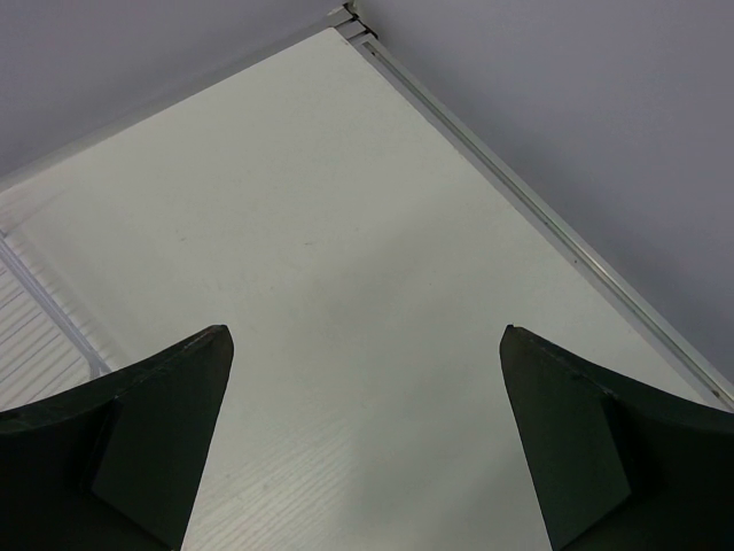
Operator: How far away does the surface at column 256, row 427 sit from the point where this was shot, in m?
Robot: Somewhere near 0.354 m.
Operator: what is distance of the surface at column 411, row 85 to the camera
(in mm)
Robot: Looks like 527 mm.
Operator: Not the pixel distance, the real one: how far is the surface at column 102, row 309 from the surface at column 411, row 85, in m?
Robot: Straight line: 0.404 m.
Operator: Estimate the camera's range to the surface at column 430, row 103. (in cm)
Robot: The depth is 51.6 cm.
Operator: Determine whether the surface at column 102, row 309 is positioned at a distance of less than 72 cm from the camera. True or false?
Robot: True.
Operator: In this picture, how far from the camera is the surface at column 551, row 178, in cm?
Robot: Approximately 46.2 cm.
